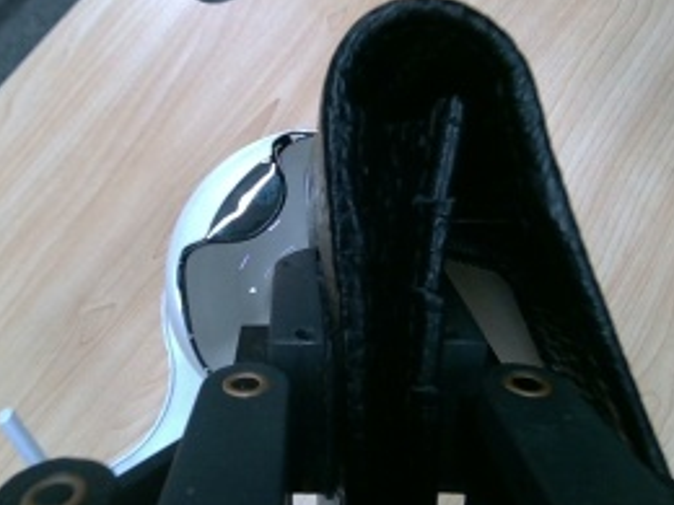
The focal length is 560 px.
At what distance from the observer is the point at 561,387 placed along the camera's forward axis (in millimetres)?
73

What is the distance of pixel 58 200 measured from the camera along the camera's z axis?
0.366 metres

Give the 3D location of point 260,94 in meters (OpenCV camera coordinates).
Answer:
(-0.052, -0.107, 0.380)

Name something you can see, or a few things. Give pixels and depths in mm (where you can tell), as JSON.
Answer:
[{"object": "glossy dish", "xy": [247, 247], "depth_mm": 223}, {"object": "wallet", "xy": [447, 148]}]

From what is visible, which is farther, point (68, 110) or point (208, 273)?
point (68, 110)

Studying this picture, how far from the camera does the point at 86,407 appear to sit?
0.321 metres

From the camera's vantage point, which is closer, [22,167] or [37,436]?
[37,436]

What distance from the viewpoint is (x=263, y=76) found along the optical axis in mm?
384

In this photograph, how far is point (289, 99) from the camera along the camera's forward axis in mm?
376

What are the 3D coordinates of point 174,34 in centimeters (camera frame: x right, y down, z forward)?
(-11.7, -15.7, 40.1)

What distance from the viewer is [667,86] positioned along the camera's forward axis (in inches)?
14.13

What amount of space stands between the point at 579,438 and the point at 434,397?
1.9 cm

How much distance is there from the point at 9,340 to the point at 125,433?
0.101m

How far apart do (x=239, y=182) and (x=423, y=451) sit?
17.1cm

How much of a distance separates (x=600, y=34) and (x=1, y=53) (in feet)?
4.059

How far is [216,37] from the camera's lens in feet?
1.305

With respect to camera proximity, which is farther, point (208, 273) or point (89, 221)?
point (89, 221)

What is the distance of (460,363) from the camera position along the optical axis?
0.260 ft
